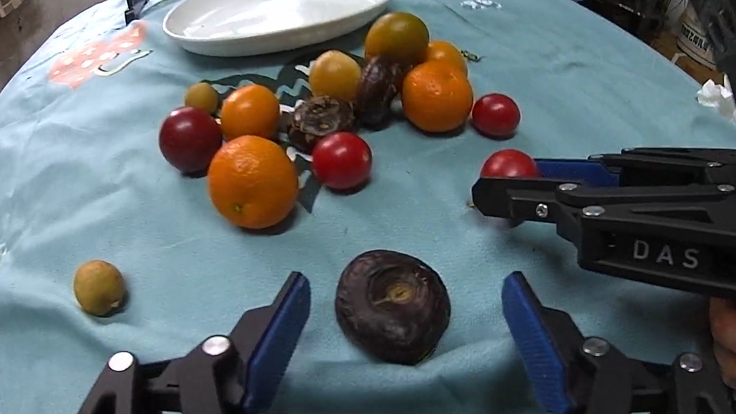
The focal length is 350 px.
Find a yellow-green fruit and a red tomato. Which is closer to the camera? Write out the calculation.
Yellow-green fruit: at (203, 97), depth: about 21.4 cm
Red tomato: at (342, 159), depth: about 17.1 cm
Depths: 17.1 < 21.4
Closer to the camera: red tomato
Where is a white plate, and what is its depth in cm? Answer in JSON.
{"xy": [282, 9], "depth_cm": 35.3}
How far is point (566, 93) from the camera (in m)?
0.264
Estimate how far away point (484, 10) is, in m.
0.350
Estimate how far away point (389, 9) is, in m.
0.369
